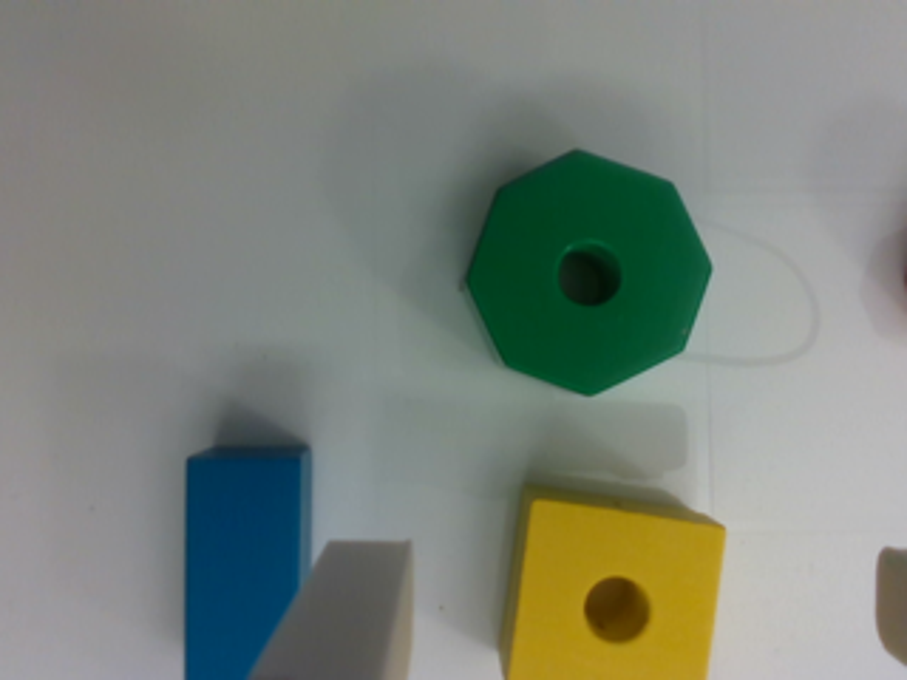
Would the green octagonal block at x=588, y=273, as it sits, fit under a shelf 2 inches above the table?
yes
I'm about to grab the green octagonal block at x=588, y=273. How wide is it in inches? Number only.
2.3
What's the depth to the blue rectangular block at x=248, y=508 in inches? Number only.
8.8
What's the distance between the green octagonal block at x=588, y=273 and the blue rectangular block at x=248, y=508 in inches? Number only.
4.5
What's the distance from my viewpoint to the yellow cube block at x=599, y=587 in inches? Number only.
9.7
